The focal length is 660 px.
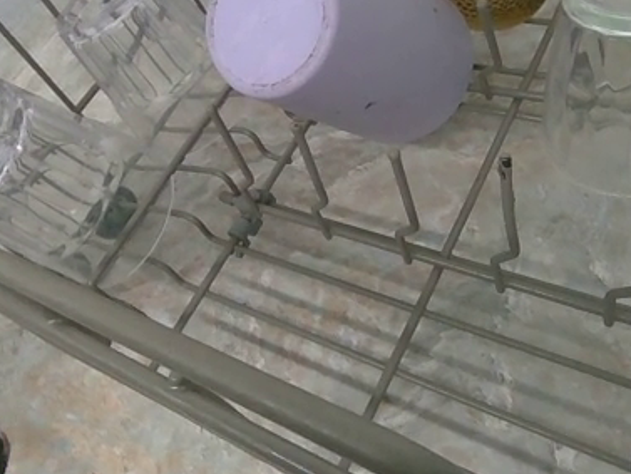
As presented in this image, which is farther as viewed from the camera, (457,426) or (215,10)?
(457,426)

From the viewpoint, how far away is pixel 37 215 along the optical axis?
0.294 m

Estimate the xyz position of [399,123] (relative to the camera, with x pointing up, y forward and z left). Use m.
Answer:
(0.054, 0.307, -0.039)

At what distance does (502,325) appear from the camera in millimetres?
307

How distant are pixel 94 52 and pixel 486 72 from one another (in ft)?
0.651

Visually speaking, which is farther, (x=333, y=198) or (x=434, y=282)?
(x=333, y=198)

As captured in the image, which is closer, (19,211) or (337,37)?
(337,37)

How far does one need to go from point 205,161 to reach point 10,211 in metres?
0.156

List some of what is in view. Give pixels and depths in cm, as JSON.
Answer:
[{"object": "tines", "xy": [507, 195], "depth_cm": 33.5}, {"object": "lilac cup", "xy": [342, 39], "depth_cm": 23.3}]

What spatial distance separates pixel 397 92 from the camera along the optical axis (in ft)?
0.924

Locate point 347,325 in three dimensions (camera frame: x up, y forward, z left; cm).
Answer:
(-4.4, 33.4, -1.6)

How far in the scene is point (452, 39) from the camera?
0.310 m

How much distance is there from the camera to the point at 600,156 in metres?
0.263

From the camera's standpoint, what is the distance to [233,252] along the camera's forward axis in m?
0.345

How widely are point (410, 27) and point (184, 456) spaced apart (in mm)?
227

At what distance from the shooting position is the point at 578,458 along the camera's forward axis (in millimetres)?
268

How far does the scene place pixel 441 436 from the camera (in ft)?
0.949

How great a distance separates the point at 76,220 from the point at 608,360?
0.247 m
